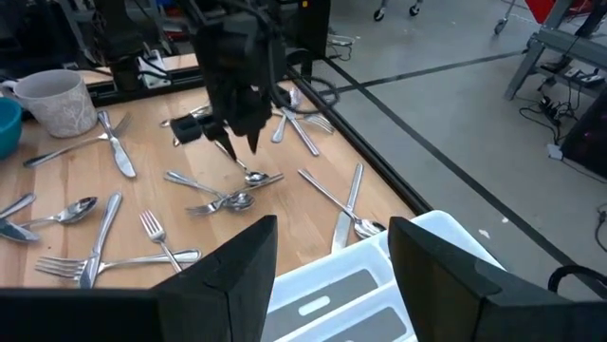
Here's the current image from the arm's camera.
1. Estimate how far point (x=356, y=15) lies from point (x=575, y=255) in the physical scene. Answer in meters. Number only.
3.47
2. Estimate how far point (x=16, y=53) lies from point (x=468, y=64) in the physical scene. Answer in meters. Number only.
3.85
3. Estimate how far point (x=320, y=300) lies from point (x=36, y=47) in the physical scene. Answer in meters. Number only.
2.97
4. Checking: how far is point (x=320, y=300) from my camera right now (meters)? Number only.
0.39
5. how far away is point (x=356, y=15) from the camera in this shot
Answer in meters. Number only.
3.91
